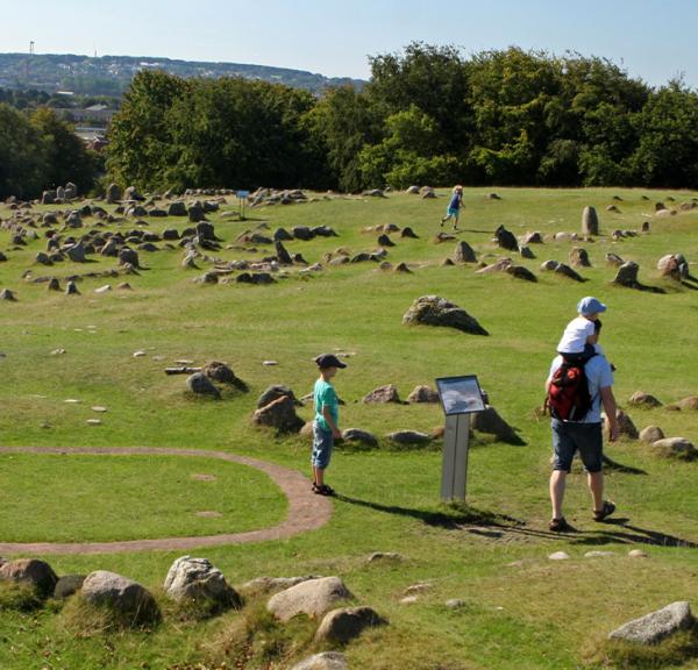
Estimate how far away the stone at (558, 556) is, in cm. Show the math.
Opposite edges: (548, 556), (568, 555)
Actual span ~ 23.9 cm
Span in pixels = sqrt((568 - 548)**2 + (556 - 555)**2) = 20 px
Focal length ~ 1210 px
Depth = focal length * actual span / span in pixels = 1210 * 23.9 / 20 = 1446.0 cm
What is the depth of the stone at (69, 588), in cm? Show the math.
Opposite edges: (53, 593), (86, 576)
Actual span ~ 35.7 cm
Span in pixels = sqrt((86 - 53)**2 + (593 - 576)**2) = 37 px
Depth = focal length * actual span / span in pixels = 1210 * 35.7 / 37 = 1167.5 cm
